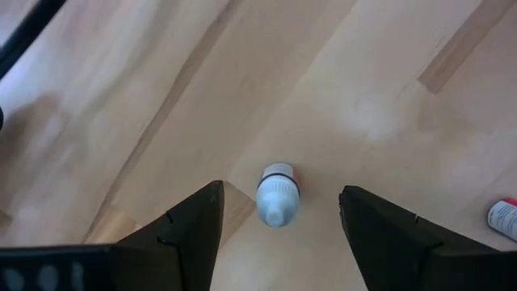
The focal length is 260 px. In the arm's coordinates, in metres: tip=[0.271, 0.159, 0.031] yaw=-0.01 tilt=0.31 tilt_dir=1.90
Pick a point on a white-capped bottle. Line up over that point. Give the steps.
White-capped bottle: pixel (277, 194)
Going straight down, the gripper lands at: (284, 193)
Gap right in the image ~ -0.003 m
Gap up in the image ~ 0.002 m
Image right, in the arm's axes = (cos(yaw), sin(yaw)) = (cos(-0.01), sin(-0.01)) = (1.000, -0.010)
Image up, in the arm's axes = (-sin(yaw), cos(yaw)) = (0.010, 1.000)
Move = gap right * image right + gap up * image up = -0.003 * (1.000, -0.010) + 0.002 * (0.010, 1.000) = (-0.003, 0.002) m
Target = tip + move = (0.271, 0.159) + (-0.003, 0.002) = (0.268, 0.161) m
Length of the move = sqrt((-0.003)**2 + 0.002**2) = 0.004 m
Already lined up (within 0.02 m)? 0.004 < 0.02, so yes
